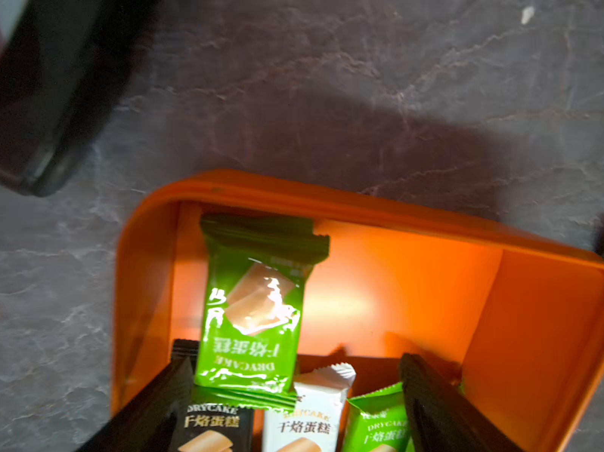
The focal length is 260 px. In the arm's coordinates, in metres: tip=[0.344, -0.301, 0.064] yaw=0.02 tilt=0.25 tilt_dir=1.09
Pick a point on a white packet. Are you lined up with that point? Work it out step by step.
White packet: at (303, 431)
Going straight down, the gripper lands at: (290, 325)
Offset right in the picture ≈ 0.007 m
Offset up in the picture ≈ -0.075 m
Picture right, in the arm's axes = (cos(yaw), sin(yaw)) = (cos(0.02), sin(0.02)) = (1.000, 0.020)
Picture up, in the arm's axes = (-sin(yaw), cos(yaw)) = (-0.020, 1.000)
Move = offset right × picture right + offset up × picture up = 0.007 × (1.000, 0.020) + (-0.075) × (-0.020, 1.000) = (0.009, -0.075) m
New position = tip + move = (0.344, -0.301) + (0.009, -0.075) = (0.353, -0.376) m
Length of the move = √(0.009² + (-0.075)²) = 0.076 m
Lined up (within 0.02 m)? 0.076 ≥ 0.02, so no
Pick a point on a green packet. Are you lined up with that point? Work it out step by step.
Green packet: at (376, 432)
Going straight down, the gripper lands at: (290, 325)
Offset right in the picture ≈ 0.052 m
Offset up in the picture ≈ -0.080 m
Picture right, in the arm's axes = (cos(yaw), sin(yaw)) = (cos(0.02), sin(0.02)) = (1.000, 0.020)
Picture up, in the arm's axes = (-sin(yaw), cos(yaw)) = (-0.020, 1.000)
Move = offset right × picture right + offset up × picture up = 0.052 × (1.000, 0.020) + (-0.080) × (-0.020, 1.000) = (0.054, -0.079) m
New position = tip + move = (0.344, -0.301) + (0.054, -0.079) = (0.398, -0.380) m
Length of the move = √(0.054² + (-0.079)²) = 0.096 m
Lined up (within 0.02 m)? 0.096 ≥ 0.02, so no
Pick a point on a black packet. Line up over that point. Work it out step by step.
Black packet: at (229, 422)
Going straight down, the gripper lands at: (290, 325)
Offset right in the picture ≈ -0.033 m
Offset up in the picture ≈ -0.060 m
Picture right, in the arm's axes = (cos(yaw), sin(yaw)) = (cos(0.02), sin(0.02)) = (1.000, 0.020)
Picture up, in the arm's axes = (-sin(yaw), cos(yaw)) = (-0.020, 1.000)
Move = offset right × picture right + offset up × picture up = -0.033 × (1.000, 0.020) + (-0.060) × (-0.020, 1.000) = (-0.032, -0.061) m
New position = tip + move = (0.344, -0.301) + (-0.032, -0.061) = (0.312, -0.362) m
Length of the move = √((-0.032)² + (-0.061)²) = 0.069 m
Lined up before moving (within 0.02 m)? 0.069 ≥ 0.02, so no
